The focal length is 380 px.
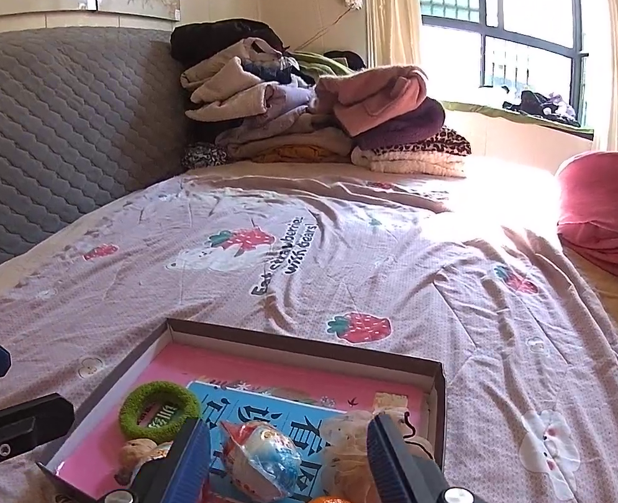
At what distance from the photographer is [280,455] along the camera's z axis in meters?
0.22

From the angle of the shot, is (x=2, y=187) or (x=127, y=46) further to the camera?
(x=127, y=46)

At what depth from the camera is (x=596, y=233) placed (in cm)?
60.5

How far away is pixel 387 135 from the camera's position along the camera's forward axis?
44.95 inches

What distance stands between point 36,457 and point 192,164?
120.1cm

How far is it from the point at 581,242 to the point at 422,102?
0.67 meters

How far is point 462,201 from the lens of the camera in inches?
32.99

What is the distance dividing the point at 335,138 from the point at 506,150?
6.062 ft

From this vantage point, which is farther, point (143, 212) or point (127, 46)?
point (127, 46)

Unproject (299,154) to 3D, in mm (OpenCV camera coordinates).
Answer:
(-31, -329, 1263)

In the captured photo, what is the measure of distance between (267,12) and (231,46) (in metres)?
1.57

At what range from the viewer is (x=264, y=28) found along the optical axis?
4.357 feet

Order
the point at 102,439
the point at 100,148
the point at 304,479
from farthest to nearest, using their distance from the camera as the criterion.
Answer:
the point at 100,148, the point at 102,439, the point at 304,479

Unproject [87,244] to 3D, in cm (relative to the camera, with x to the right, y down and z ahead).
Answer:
(-43.7, -3.2, 67.0)

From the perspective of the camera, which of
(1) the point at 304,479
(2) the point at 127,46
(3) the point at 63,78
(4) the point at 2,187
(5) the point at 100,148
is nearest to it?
(1) the point at 304,479

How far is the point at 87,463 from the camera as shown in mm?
249

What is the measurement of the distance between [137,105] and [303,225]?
2.726ft

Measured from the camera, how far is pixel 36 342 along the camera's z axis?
0.40 m

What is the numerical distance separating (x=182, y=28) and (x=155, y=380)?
1458 mm

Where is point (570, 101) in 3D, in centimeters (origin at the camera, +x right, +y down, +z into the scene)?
(230.4, -147.0, 264.4)

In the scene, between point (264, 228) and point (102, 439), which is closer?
point (102, 439)

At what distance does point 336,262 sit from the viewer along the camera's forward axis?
57.8cm

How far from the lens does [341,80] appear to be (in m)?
1.16
